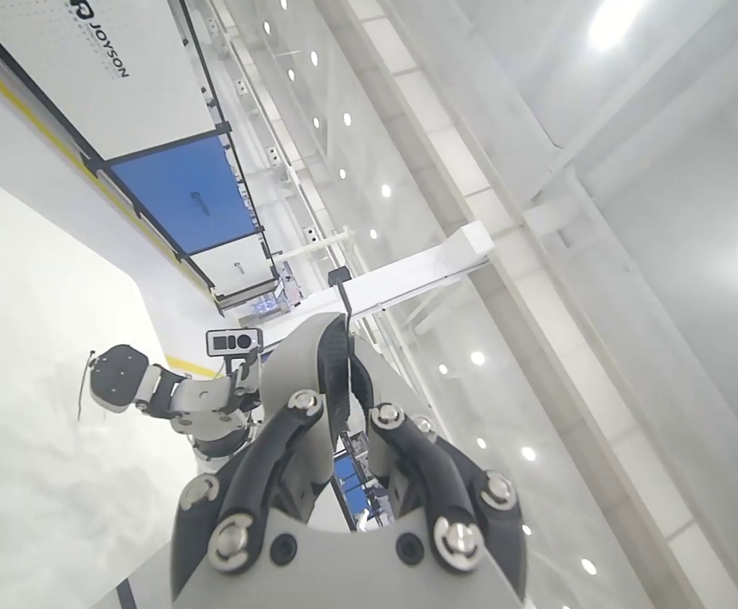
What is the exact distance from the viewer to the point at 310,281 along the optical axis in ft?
16.00

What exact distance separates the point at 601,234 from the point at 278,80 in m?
5.27

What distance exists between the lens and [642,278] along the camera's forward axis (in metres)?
2.46

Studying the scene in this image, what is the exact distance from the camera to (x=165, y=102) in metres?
1.44

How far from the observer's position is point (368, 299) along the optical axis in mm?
2955

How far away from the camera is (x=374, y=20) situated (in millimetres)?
3490

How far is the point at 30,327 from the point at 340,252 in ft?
16.29

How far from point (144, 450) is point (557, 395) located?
11.505 feet

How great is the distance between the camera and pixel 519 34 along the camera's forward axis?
8.455 feet

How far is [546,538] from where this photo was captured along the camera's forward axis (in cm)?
379.4

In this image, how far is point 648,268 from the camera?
94.97 inches

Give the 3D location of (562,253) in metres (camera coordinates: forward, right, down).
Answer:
(2.881, 1.706, -0.445)

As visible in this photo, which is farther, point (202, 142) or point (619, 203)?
point (619, 203)

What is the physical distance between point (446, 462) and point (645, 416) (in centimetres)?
363.7

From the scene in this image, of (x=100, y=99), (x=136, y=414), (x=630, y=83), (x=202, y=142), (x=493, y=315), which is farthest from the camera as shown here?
(x=493, y=315)

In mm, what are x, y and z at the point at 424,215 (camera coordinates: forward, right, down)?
(3766, 653, -1066)

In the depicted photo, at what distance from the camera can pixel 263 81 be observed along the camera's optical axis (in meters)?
4.95

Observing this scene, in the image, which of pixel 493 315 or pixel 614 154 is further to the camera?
pixel 493 315

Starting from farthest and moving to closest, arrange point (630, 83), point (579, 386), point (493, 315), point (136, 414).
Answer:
point (493, 315)
point (579, 386)
point (630, 83)
point (136, 414)

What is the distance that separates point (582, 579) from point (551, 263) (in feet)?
11.98

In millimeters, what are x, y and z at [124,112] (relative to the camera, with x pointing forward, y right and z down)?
(1397, -1221, -946)

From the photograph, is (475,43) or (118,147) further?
(475,43)

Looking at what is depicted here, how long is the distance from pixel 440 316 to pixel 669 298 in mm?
2206
